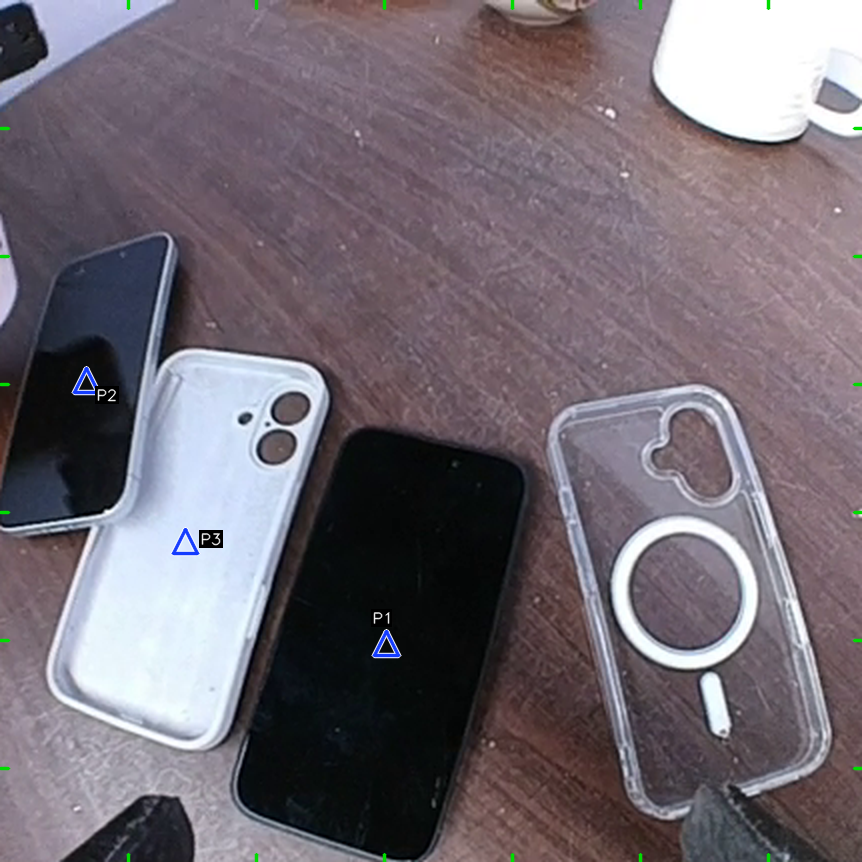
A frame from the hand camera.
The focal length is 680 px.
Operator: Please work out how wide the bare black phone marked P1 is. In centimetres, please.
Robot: 6.9 centimeters
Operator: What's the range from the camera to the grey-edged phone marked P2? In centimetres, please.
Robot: 26.3 centimeters
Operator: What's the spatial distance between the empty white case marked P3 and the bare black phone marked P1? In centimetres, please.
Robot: 8.6 centimeters
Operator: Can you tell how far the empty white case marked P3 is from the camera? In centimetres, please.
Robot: 24.3 centimeters
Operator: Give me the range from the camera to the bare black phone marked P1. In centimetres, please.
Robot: 22.1 centimeters
